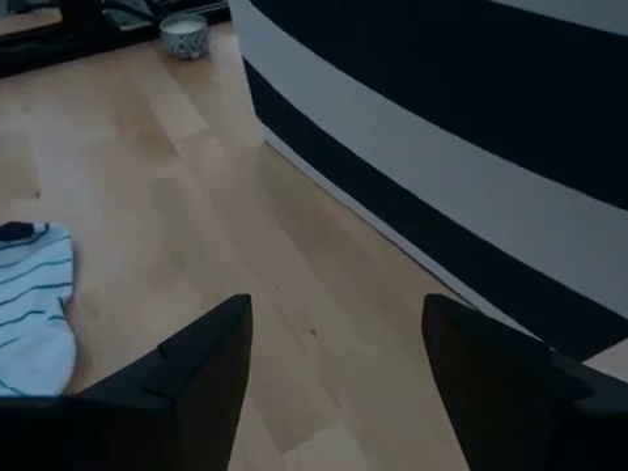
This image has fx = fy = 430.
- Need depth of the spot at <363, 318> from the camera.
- 31.3cm
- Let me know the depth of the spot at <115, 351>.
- 29.0cm
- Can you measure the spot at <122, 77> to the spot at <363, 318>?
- 43.4cm
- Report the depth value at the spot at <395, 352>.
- 29.7cm
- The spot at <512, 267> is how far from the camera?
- 25.2cm
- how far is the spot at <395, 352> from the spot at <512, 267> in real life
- 9.7cm
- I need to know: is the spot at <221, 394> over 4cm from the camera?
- Yep
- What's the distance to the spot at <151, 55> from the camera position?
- 56.2cm
